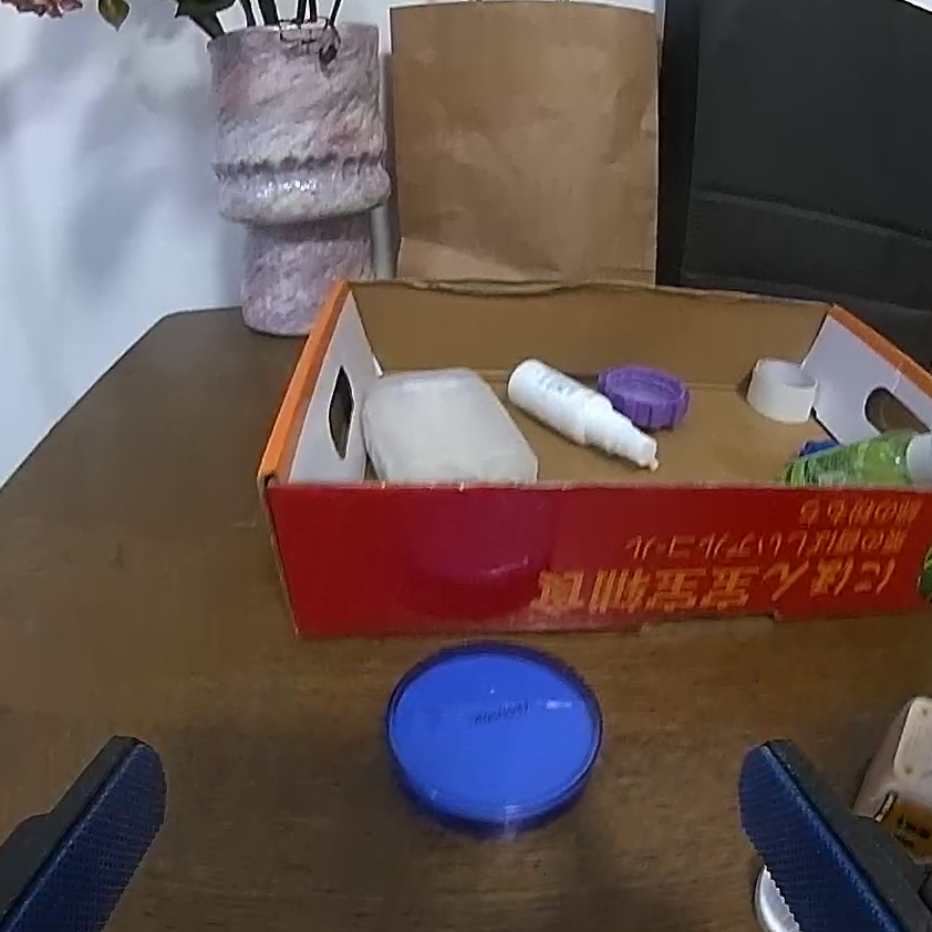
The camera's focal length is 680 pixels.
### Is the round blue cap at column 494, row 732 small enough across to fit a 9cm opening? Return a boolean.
true

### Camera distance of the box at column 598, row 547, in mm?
~222mm

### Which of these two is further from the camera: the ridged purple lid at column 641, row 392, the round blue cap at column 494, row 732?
the ridged purple lid

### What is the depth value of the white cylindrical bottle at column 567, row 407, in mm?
~352mm

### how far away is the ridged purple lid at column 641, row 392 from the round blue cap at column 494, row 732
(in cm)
~24.2cm

